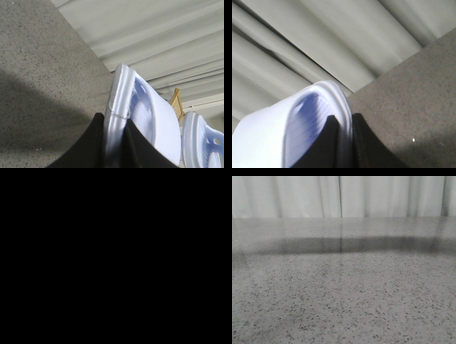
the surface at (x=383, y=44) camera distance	56.5 cm
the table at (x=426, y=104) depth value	43.7 cm
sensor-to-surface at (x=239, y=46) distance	60.2 cm
